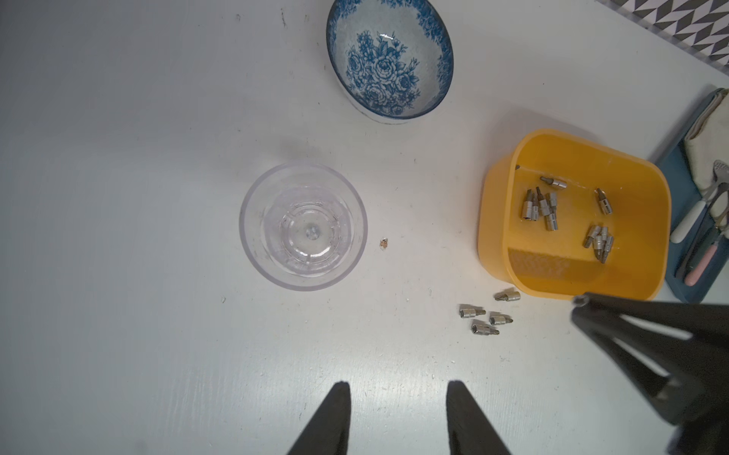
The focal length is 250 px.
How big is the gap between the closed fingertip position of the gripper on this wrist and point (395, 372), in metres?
0.217

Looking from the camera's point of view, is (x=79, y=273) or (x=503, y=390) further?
(x=503, y=390)

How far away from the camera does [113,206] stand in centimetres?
21.7

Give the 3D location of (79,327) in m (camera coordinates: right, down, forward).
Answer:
(-0.246, 0.070, 0.211)

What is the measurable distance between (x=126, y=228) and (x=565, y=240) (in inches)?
19.61

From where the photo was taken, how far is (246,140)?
0.245 meters

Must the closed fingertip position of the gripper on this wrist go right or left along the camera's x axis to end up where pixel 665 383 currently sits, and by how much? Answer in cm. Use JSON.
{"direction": "right", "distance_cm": 18.1}

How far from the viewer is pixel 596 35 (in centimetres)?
38.0

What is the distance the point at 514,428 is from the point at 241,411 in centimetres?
33.8

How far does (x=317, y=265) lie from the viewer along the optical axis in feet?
0.839

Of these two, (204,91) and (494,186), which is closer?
(204,91)

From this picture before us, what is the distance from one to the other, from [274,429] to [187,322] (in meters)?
0.127

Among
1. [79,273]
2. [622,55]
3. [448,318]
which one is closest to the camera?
[79,273]

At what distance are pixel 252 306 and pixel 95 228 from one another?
14.0 centimetres

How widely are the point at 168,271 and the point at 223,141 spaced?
12.2 centimetres

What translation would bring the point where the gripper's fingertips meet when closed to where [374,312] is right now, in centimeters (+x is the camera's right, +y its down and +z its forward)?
(-0.2, 2.8, 18.6)

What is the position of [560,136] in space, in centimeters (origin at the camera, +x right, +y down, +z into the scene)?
(19.4, -9.9, 27.0)

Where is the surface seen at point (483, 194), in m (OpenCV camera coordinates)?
(0.130, -0.047, 0.309)

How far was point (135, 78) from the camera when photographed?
222mm

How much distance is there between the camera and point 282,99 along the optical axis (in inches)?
10.03

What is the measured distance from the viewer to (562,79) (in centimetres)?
36.2

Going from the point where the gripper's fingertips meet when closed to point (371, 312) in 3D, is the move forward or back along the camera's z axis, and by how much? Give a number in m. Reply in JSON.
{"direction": "forward", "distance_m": 0.185}

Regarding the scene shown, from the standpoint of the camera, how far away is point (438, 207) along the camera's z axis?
303mm

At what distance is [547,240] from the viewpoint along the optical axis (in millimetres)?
349

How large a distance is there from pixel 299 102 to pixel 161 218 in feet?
0.536

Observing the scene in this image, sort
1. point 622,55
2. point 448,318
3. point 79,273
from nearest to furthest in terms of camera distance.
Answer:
point 79,273
point 448,318
point 622,55

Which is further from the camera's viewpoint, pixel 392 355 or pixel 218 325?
pixel 392 355
